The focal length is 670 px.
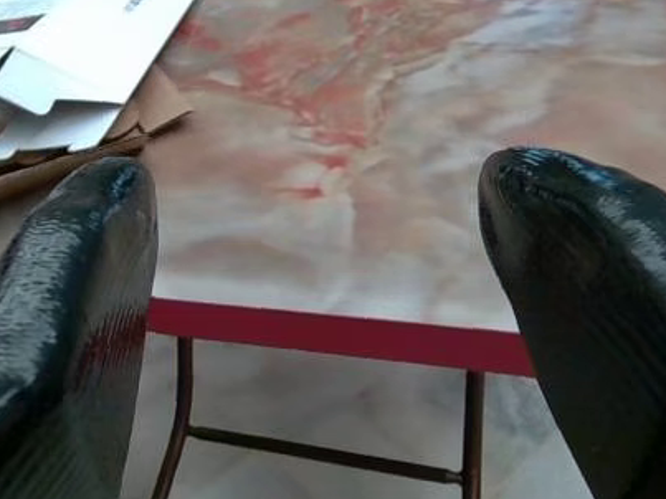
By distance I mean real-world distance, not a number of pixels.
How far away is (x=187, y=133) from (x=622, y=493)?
27.3 centimetres

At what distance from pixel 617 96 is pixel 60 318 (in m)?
0.277

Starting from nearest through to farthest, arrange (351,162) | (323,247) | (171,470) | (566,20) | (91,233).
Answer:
1. (91,233)
2. (323,247)
3. (351,162)
4. (566,20)
5. (171,470)

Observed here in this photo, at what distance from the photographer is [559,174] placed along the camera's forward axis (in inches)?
3.27

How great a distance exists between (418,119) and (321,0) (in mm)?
187

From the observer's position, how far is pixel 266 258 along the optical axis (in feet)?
0.762

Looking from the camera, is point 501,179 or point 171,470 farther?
point 171,470

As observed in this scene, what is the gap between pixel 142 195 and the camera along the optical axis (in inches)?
3.48

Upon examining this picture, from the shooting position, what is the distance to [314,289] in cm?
21.6

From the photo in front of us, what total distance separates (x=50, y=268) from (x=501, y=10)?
1.195 ft

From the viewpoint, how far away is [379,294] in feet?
0.692

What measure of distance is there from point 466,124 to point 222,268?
12.3 cm

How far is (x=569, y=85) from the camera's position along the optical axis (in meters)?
0.300

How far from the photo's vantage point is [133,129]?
0.313 meters

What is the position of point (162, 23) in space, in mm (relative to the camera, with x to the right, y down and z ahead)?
(-104, -138, 400)

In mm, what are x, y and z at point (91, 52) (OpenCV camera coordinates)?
(-120, -99, 323)

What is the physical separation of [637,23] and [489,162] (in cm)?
28.4

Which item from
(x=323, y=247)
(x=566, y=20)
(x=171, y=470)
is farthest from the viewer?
(x=171, y=470)

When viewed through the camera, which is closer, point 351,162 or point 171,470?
point 351,162

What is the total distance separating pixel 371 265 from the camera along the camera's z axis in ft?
0.729

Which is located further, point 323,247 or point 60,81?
point 60,81

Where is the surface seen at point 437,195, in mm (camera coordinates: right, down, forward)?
(37, -20, 249)

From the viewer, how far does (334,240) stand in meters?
0.235
